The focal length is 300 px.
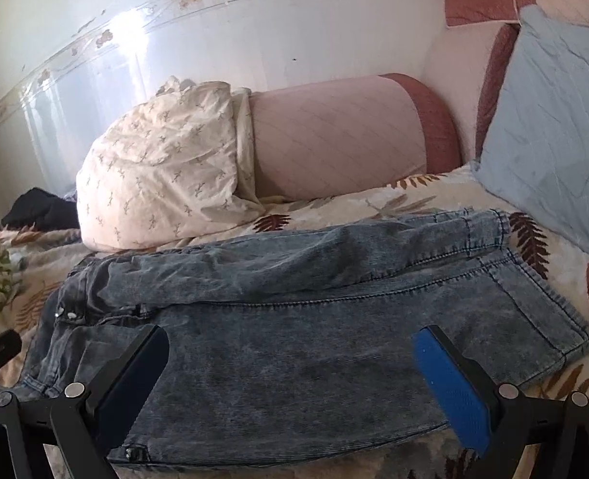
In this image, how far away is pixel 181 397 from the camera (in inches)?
8.68

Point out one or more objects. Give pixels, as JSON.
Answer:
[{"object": "grey-blue cushion", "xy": [581, 150]}]

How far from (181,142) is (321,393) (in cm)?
46.8

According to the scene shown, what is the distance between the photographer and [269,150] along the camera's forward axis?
543mm

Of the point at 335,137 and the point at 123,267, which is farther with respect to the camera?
the point at 335,137

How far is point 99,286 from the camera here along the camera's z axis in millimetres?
334

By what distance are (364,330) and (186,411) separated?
17.5 centimetres

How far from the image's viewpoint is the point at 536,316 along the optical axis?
211mm

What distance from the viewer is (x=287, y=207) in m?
0.55

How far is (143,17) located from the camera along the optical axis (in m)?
0.60

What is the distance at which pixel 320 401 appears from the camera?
0.676 feet

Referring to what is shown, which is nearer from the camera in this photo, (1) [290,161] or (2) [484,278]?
(2) [484,278]

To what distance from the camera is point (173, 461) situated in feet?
0.51

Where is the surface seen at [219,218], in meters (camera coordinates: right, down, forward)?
(-0.123, -0.034, 0.480)

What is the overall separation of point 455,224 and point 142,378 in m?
0.32

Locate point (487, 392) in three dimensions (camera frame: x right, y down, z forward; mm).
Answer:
(54, 42, 61)

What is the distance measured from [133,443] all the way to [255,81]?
82.4 cm

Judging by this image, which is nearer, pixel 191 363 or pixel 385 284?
pixel 191 363
